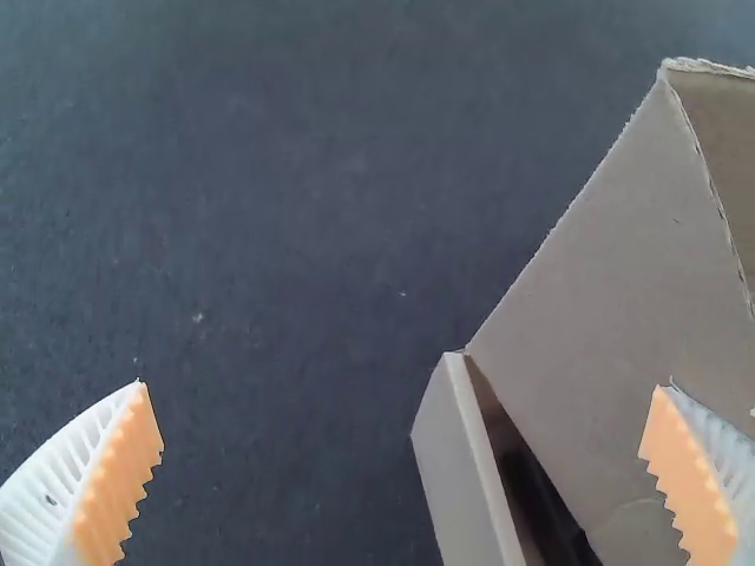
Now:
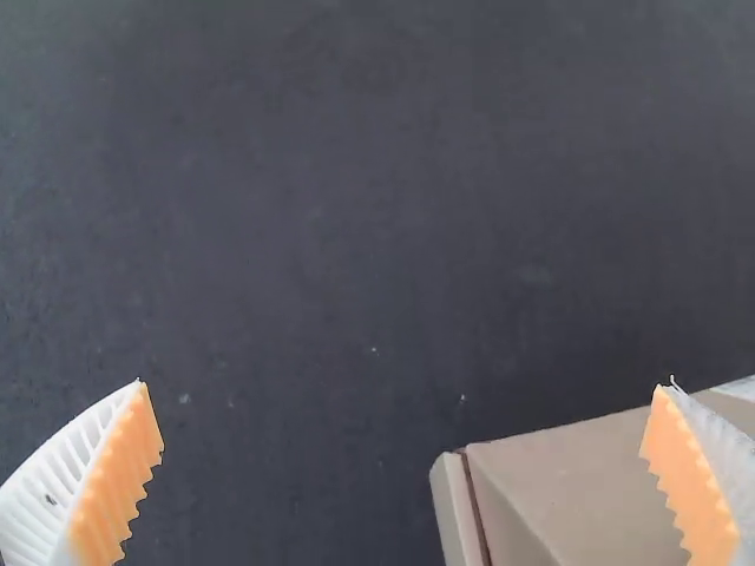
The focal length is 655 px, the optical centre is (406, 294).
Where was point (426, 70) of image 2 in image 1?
[470, 65]
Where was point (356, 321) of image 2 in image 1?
[388, 265]
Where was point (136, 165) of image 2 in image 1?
[181, 103]
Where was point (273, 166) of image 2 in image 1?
[318, 121]
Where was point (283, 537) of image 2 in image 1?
[285, 470]
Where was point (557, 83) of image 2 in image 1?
[590, 95]
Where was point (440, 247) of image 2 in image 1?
[475, 212]
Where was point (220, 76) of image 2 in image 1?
[273, 41]
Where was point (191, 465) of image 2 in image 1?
[194, 383]
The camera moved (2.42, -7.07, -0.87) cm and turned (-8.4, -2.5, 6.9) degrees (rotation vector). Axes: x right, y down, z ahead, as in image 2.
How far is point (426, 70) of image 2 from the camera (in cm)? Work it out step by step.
In image 1: (470, 65)
Lens distortion: too large to triangulate
Depth: about 37.5 cm
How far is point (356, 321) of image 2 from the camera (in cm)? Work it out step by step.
In image 1: (388, 265)
Lens distortion: small
With the camera's turn undone = (388, 265) rotated by (8.4, 2.5, -6.9) degrees = (407, 168)
Shift in y = 168 - 321 = -153 px
Pixels from centre = 168 - 294 = -126 px
Depth = (focal length * move down - pixels from centre * move ahead) / shift = (655 * (-7.07) - (-126) * (-0.87)) / (-153) = (-4630.85 - 109.62) / (-153) = -4740.47 / (-153) = 31.0 cm
